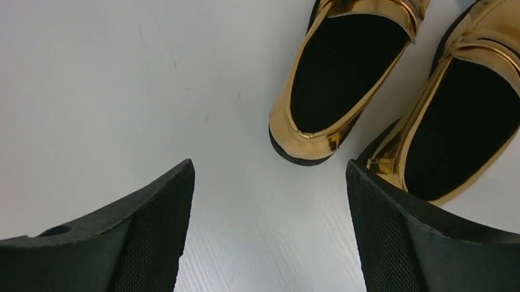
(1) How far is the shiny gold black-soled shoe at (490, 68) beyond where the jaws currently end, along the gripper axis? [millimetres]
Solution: The fingertips would come level with the shiny gold black-soled shoe at (490, 68) after a forward move of 113 millimetres.
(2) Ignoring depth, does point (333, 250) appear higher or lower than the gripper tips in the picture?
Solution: Point (333, 250) is lower in the picture.
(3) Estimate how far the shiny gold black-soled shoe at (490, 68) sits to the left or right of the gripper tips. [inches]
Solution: The left-right offset of the shiny gold black-soled shoe at (490, 68) with respect to the end effector is 6.7 inches to the right.
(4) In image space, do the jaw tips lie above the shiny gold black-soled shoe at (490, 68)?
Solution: No.
